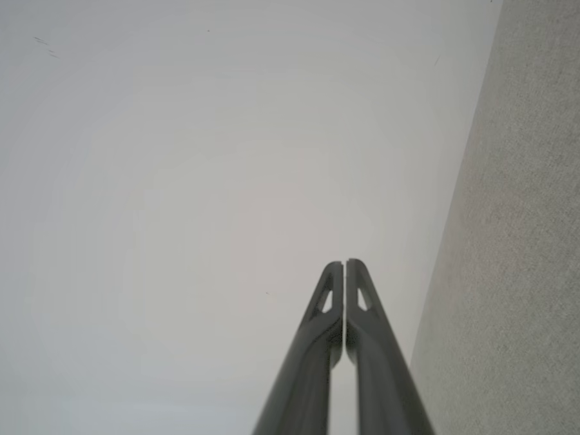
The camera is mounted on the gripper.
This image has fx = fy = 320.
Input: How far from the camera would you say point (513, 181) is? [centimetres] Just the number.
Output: 23.5
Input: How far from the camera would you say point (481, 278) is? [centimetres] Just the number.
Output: 29.1
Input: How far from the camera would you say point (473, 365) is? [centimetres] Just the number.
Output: 30.2
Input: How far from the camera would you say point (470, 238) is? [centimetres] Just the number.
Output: 32.7
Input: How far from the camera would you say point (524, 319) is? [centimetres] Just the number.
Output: 21.3
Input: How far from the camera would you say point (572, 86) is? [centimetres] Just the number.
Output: 16.7
